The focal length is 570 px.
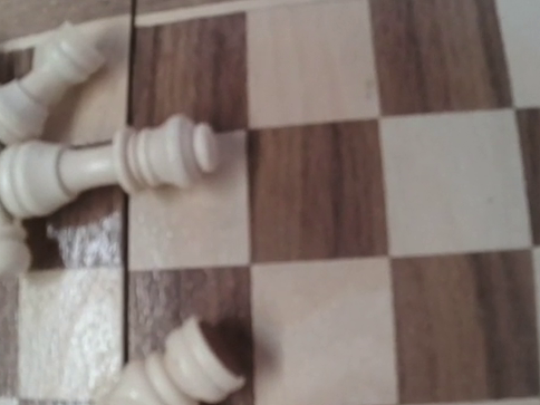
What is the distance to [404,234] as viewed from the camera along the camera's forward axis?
0.118 m

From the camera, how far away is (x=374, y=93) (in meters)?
0.125

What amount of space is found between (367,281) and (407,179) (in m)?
0.023

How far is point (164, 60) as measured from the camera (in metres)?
0.136

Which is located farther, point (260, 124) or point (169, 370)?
point (260, 124)

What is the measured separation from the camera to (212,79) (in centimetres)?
13.3

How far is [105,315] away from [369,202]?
2.52 inches

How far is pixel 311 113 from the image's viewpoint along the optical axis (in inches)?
4.99

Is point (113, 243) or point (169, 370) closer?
point (169, 370)

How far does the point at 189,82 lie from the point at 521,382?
0.326 ft

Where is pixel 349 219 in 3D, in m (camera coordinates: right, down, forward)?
(0.017, 0.004, 0.120)

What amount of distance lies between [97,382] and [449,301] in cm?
7.9

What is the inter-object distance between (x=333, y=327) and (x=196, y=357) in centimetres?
3.0

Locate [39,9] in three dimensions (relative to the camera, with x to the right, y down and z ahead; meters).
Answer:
(-0.064, -0.054, 0.148)

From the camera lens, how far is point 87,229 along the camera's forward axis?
0.427ft

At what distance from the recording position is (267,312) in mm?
119

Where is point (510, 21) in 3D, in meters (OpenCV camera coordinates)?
(0.055, -0.042, 0.123)

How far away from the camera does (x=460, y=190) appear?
0.386 ft

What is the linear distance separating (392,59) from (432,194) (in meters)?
0.032

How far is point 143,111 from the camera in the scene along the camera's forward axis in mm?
134
